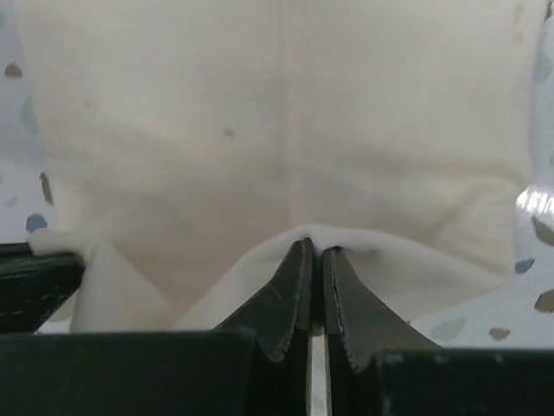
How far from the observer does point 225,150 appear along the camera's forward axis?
0.775ft

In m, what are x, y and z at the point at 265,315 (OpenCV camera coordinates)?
(-0.002, 0.020, 0.089)

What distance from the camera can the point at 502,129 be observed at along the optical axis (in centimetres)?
19.9

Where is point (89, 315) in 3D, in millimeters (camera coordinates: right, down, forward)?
(-74, 42, 195)

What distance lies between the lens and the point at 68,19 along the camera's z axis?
234 mm

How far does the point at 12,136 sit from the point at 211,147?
4.50 inches

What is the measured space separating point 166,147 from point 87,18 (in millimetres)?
70

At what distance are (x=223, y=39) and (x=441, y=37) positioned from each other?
0.319 ft

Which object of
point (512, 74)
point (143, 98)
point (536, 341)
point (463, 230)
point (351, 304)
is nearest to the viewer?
point (536, 341)

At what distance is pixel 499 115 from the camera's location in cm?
19.8

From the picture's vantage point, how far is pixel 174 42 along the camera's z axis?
224 millimetres

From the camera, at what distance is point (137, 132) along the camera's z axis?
0.805 feet

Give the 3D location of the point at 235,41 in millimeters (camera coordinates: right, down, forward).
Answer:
(-19, -76, 217)

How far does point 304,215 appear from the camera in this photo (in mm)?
237

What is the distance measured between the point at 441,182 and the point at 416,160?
0.016 m

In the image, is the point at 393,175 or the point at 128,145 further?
the point at 128,145

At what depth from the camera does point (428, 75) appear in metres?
0.200

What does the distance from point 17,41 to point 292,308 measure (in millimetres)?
226

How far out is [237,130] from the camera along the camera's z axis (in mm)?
231

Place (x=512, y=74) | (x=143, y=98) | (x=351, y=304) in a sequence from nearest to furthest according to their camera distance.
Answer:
(x=351, y=304), (x=512, y=74), (x=143, y=98)

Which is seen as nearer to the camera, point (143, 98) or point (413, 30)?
point (413, 30)

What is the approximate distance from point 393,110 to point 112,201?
155 mm

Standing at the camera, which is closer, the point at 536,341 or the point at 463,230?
the point at 536,341
